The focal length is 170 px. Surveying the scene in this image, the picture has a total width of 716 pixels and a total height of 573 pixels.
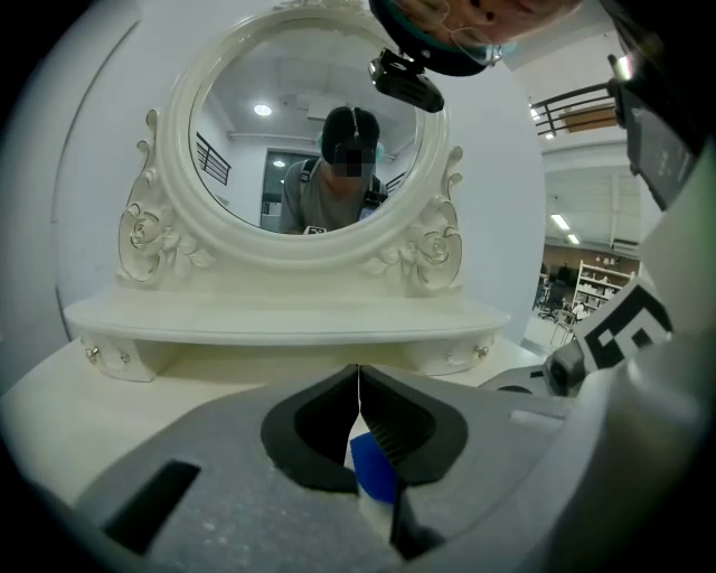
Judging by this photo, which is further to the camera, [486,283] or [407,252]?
[486,283]

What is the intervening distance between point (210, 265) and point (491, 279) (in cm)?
75.6

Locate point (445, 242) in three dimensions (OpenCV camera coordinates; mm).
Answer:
(197, -93, 348)

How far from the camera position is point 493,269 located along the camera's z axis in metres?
0.485

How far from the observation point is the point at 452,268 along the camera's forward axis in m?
0.353

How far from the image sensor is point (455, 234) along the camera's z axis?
34.1cm

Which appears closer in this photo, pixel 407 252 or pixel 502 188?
pixel 407 252

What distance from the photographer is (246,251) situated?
25.3 cm

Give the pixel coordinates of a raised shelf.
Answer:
(281,319)

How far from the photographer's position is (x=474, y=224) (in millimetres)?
417

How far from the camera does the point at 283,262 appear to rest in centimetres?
27.8

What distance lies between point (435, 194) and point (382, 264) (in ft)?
0.644

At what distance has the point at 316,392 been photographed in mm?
71

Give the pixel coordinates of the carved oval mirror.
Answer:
(314, 135)

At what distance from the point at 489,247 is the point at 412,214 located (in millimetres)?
342

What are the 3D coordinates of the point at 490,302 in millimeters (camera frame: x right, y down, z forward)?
(480, 68, 519)

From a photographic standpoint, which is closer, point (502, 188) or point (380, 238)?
point (380, 238)

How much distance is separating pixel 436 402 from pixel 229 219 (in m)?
0.326

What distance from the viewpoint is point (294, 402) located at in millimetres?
61
